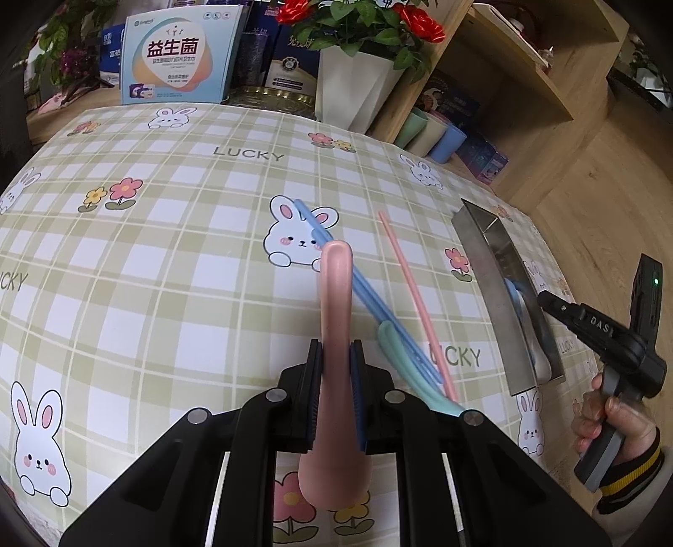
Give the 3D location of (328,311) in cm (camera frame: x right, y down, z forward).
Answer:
(-0.3, 1.6, 13.0)

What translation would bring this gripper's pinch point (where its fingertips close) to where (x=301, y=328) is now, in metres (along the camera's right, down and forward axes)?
(-0.024, 0.001, 0.060)

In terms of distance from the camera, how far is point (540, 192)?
0.556 metres

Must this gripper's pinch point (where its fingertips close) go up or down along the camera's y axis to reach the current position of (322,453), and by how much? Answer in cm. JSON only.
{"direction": "down", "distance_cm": 4.9}

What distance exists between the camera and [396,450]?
66 millimetres

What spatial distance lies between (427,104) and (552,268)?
548 millimetres

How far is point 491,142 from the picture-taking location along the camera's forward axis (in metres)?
0.644

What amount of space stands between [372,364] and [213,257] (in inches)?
6.07

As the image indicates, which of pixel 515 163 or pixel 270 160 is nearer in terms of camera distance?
pixel 270 160

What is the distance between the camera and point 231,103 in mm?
422

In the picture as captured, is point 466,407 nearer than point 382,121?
Yes

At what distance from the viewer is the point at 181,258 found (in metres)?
0.185

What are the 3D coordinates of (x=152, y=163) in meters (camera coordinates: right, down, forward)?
(-0.219, -0.141, 0.231)

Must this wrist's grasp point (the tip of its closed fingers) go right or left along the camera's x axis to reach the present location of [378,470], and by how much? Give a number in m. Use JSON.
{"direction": "right", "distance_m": 0.031}

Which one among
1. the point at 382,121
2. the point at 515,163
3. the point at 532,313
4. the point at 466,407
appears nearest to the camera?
the point at 466,407

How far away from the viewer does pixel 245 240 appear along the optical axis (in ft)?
0.713

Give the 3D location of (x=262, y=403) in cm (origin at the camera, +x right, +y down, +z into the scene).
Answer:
(-2.3, 3.9, 7.3)

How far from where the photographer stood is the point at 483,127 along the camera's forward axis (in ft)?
2.195

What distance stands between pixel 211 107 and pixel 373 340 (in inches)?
17.97

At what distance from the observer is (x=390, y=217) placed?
31.0 centimetres

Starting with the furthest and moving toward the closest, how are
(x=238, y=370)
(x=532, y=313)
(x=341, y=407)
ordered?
(x=532, y=313)
(x=238, y=370)
(x=341, y=407)

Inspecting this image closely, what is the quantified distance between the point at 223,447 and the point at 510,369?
0.946ft

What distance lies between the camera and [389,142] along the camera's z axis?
0.465m

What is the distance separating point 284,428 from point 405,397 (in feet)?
0.130

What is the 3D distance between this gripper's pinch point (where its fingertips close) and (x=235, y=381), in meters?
0.075

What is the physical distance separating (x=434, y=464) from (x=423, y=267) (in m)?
0.249

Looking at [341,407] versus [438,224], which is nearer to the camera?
[341,407]
